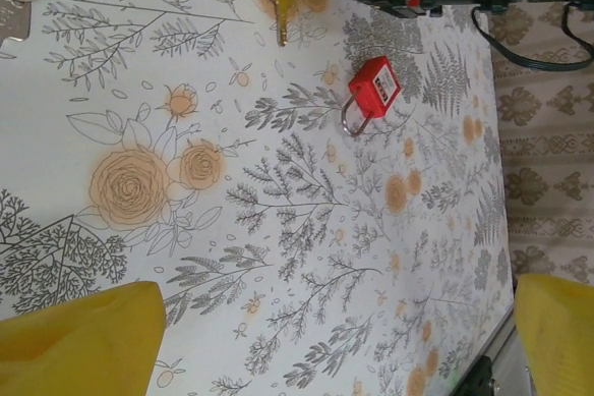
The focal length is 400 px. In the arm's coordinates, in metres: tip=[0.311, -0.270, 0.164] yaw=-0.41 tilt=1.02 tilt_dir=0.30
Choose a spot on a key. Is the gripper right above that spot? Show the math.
Key: at (12, 32)
Spot straight below the gripper: (94, 255)
Error right in the picture ≈ -0.040 m
Error up in the picture ≈ 0.097 m
Picture right, in the arm's axes = (cos(yaw), sin(yaw)) = (cos(-0.41), sin(-0.41)) = (0.917, -0.399)
Picture up, in the arm's axes = (-sin(yaw), cos(yaw)) = (0.399, 0.917)
Move = error right × picture right + error up × picture up = -0.040 × (0.917, -0.399) + 0.097 × (0.399, 0.917) = (0.002, 0.105) m
Goal = tip + move = (0.311, -0.270) + (0.002, 0.105) = (0.313, -0.165) m
Length of the move = √(0.002² + 0.105²) = 0.105 m
Lined up (within 0.02 m)? 0.105 ≥ 0.02, so no
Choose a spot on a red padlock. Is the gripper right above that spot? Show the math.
Red padlock: at (373, 88)
Spot straight below the gripper: (94, 255)
Error right in the picture ≈ 0.204 m
Error up in the picture ≈ 0.123 m
Picture right, in the arm's axes = (cos(yaw), sin(yaw)) = (cos(-0.41), sin(-0.41)) = (0.917, -0.399)
Picture up, in the arm's axes = (-sin(yaw), cos(yaw)) = (0.399, 0.917)
Move = error right × picture right + error up × picture up = 0.204 × (0.917, -0.399) + 0.123 × (0.399, 0.917) = (0.236, 0.031) m
Goal = tip + move = (0.311, -0.270) + (0.236, 0.031) = (0.547, -0.239) m
Length of the move = √(0.236² + 0.031²) = 0.238 m
Lined up (within 0.02 m)? 0.238 ≥ 0.02, so no
